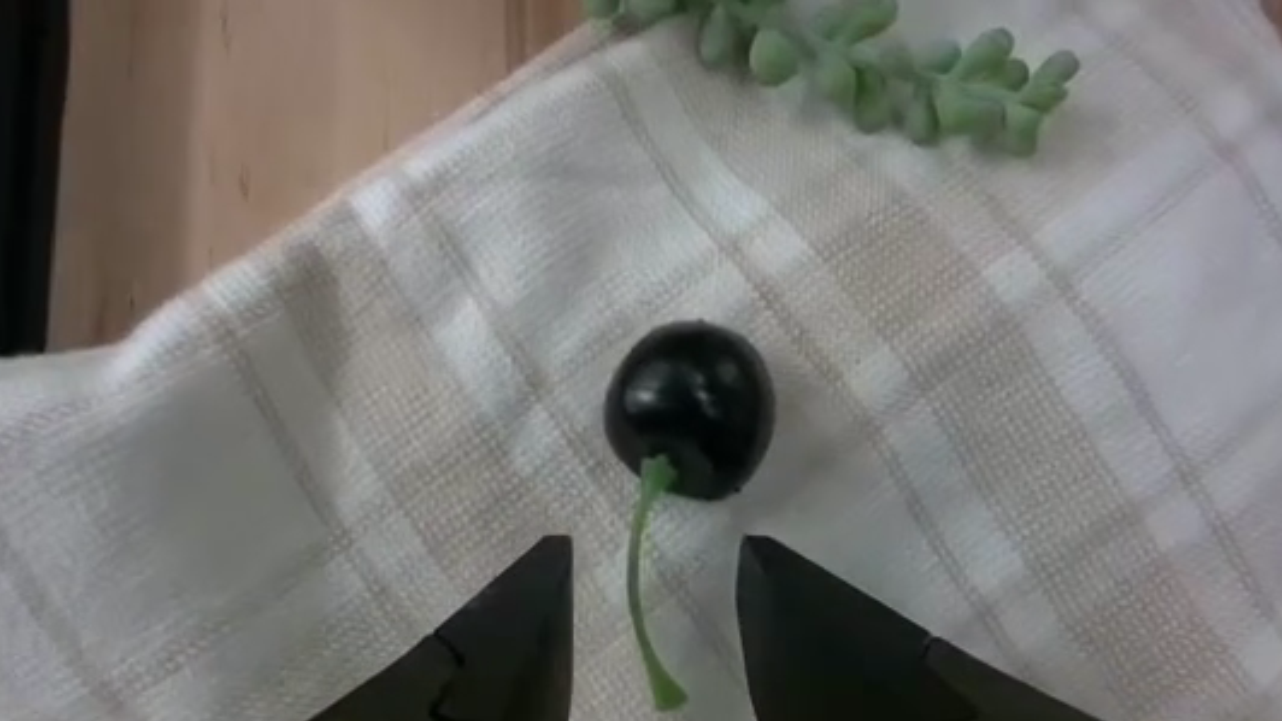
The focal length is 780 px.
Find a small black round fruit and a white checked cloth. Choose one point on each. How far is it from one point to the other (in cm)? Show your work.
Small black round fruit: pixel (692, 389), depth ≈ 10.6 cm
White checked cloth: pixel (193, 510), depth ≈ 11.2 cm
Offset in the image plane ≈ 7.3 cm
Depth offset = 11.2 - 10.6 = 0.6 cm
Straight-line distance = √(offset in the image plane² + depth offset²) = √(7.3² + 0.6²) = 7.3 cm
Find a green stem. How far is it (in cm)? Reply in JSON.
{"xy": [659, 473], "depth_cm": 10.8}
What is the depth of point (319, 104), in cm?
14.6
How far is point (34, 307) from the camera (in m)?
0.14
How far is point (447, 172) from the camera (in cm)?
12.9
